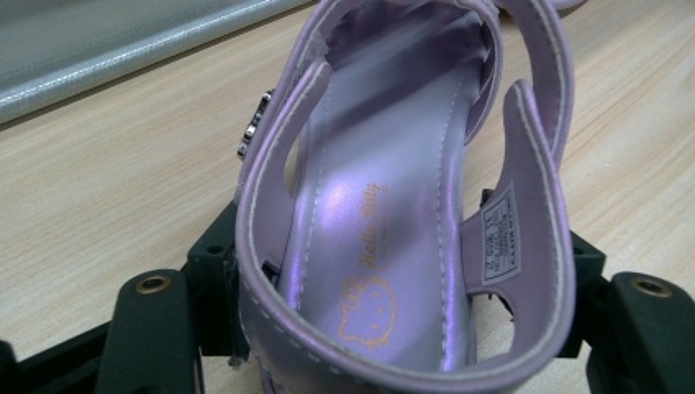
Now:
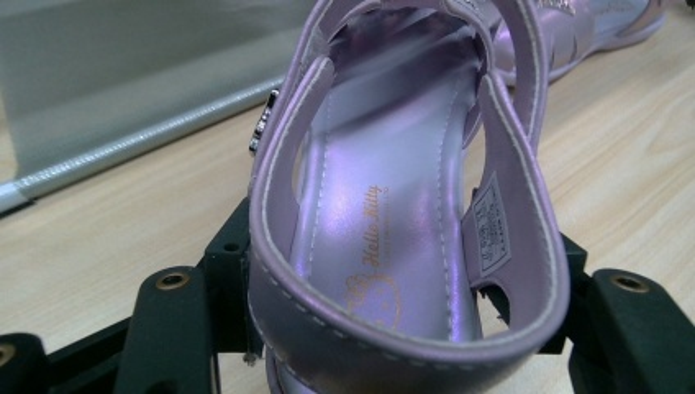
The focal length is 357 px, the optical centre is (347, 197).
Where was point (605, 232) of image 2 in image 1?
[644, 177]
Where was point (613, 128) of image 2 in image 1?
[644, 61]
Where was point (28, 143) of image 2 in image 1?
out of view
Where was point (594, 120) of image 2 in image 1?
[621, 52]
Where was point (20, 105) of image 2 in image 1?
out of view
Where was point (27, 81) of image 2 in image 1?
out of view
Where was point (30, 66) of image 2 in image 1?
out of view
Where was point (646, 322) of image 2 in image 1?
on the gripper
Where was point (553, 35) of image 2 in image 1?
out of view
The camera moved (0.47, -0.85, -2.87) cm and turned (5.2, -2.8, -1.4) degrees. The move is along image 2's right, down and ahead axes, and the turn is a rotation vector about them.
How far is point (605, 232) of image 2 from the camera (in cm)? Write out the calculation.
In image 1: (644, 177)
Lens distortion: small
Without the rotation = (644, 177) rotated by (-5.2, 2.8, 1.4) degrees = (675, 217)
Parallax in x = 675 - 605 = 70 px
Pixels from centre = 675 - 347 = 328 px
Depth = (focal length * move right - pixels from centre * move ahead) / parallax = (357 * 0.47 - 328 * (-2.87)) / 70 = (167.79 - (-941.36)) / 70 = 1109.15 / 70 = 15.8 cm
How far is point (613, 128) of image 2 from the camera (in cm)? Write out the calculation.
In image 1: (644, 61)
Lens distortion: small
Without the rotation = (644, 61) rotated by (-5.2, 2.8, 1.4) degrees = (668, 100)
Parallax in x = 668 - 613 = 55 px
Pixels from centre = 668 - 347 = 321 px
Depth = (focal length * move right - pixels from centre * move ahead) / parallax = (357 * 0.47 - 321 * (-2.87)) / 55 = (167.79 - (-921.27)) / 55 = 1089.06 / 55 = 19.8 cm
